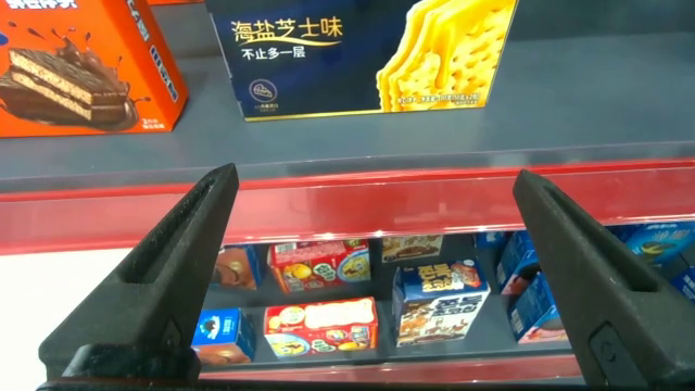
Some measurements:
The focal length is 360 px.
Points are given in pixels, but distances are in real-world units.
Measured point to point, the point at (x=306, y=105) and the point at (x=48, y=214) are 19.9 cm apart.
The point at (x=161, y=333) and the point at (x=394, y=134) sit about 22.5 cm from each other.
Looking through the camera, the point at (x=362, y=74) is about 26.5 cm away.
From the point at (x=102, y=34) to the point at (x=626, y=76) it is 41.7 cm.
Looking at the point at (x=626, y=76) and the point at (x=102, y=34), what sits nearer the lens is the point at (x=102, y=34).
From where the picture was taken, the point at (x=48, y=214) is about 24.4 cm away.
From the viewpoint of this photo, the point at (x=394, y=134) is 27.1 cm away.
